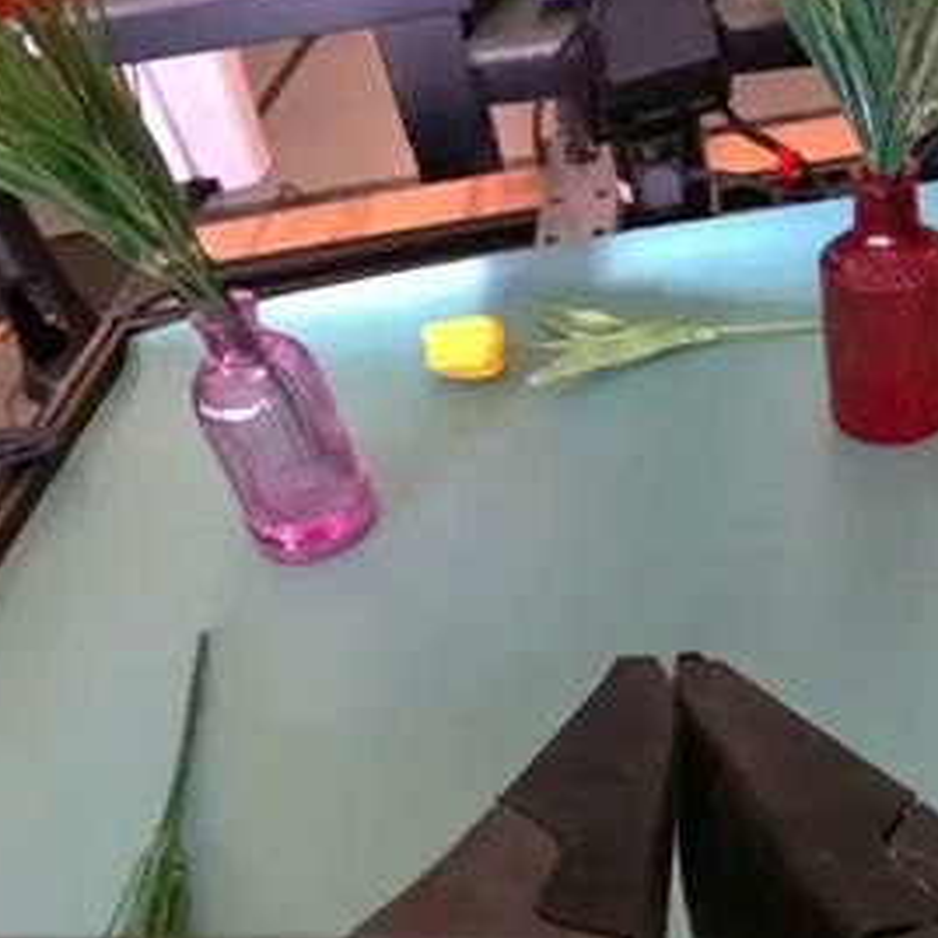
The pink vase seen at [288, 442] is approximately 5.8 cm in width.
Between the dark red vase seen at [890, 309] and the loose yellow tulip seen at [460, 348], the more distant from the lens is the loose yellow tulip.
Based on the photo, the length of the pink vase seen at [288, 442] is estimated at 12.4 cm.
